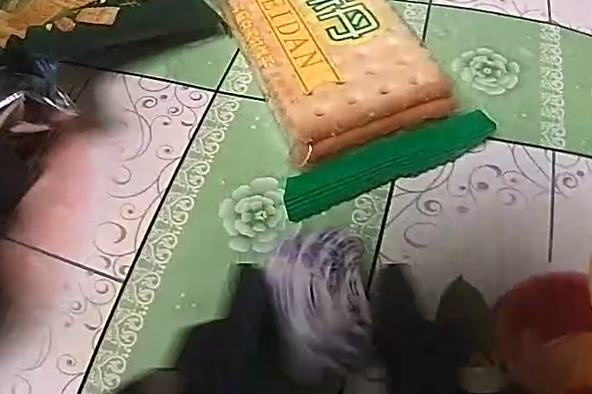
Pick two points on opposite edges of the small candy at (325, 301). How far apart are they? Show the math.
Real size: about 3.5 cm
Edge pixels: (305, 229), (345, 374)
Size in the image = sqrt((345 - 305)^2 + (374 - 229)^2) = 150 px
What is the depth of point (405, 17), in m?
0.19
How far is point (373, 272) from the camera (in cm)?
13.2
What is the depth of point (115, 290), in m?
0.13
